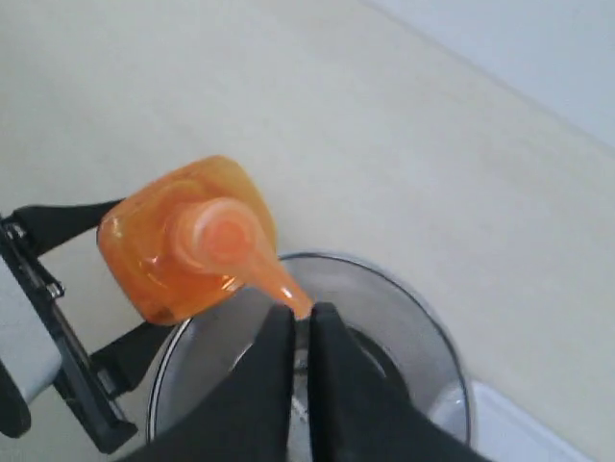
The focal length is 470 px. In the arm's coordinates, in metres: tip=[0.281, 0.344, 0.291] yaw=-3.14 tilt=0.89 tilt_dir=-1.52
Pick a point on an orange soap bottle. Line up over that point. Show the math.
Orange soap bottle: pixel (163, 286)
Spot straight below the gripper: (317, 442)
Gap right in the picture ~ -0.077 m
Gap up in the picture ~ 0.055 m
Picture right, in the arm's axes = (cos(yaw), sin(yaw)) = (cos(-3.14), sin(-3.14)) = (-1.000, -0.002)
Picture up, in the arm's axes = (-sin(yaw), cos(yaw)) = (0.002, -1.000)
Move = gap right * picture right + gap up * picture up = -0.077 * (-1.000, -0.002) + 0.055 * (0.002, -1.000) = (0.077, -0.055) m
Target = tip + move = (0.281, 0.344) + (0.077, -0.055) = (0.358, 0.289) m
Length of the move = sqrt(0.077**2 + (-0.055)**2) = 0.095 m
Already lined up (within 0.02 m)? 0.095 >= 0.02, so no
